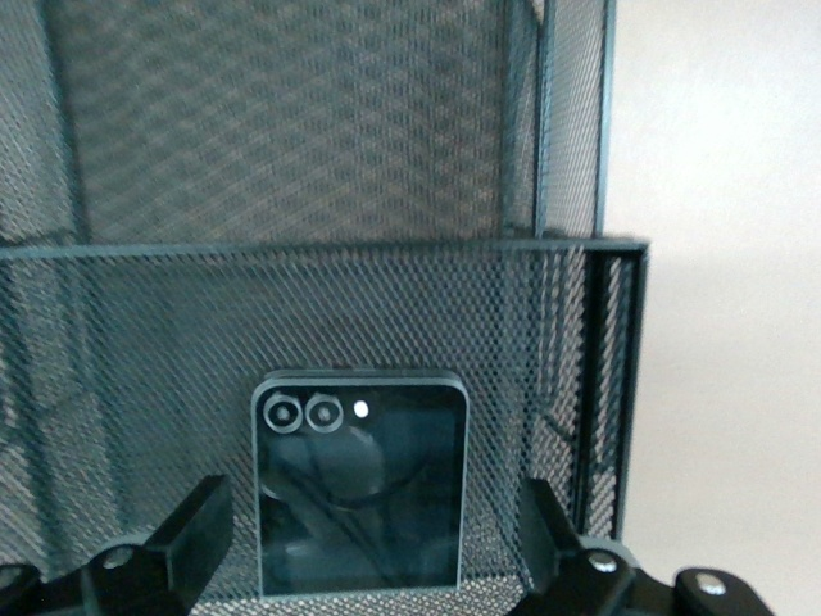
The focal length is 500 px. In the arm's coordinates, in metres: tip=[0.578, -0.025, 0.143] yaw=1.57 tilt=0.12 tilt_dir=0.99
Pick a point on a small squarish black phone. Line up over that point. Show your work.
Small squarish black phone: at (359, 494)
Spot straight below the gripper: (379, 476)
Offset right in the image ~ -0.007 m
Offset up in the image ~ -0.007 m
Image right, in the arm's axes = (cos(yaw), sin(yaw)) = (cos(1.57), sin(1.57)) = (0.001, 1.000)
Image up, in the arm's axes = (-sin(yaw), cos(yaw)) = (-1.000, 0.001)
Move = offset right * image right + offset up * image up = -0.007 * (0.001, 1.000) + (-0.007) * (-1.000, 0.001) = (0.007, -0.007) m
Goal = tip + move = (0.578, -0.025) + (0.007, -0.007) = (0.585, -0.032) m
Distance to move = sqrt(0.007**2 + (-0.007)**2) = 0.010 m
Already lined up (within 0.02 m)? 0.010 < 0.02, so yes
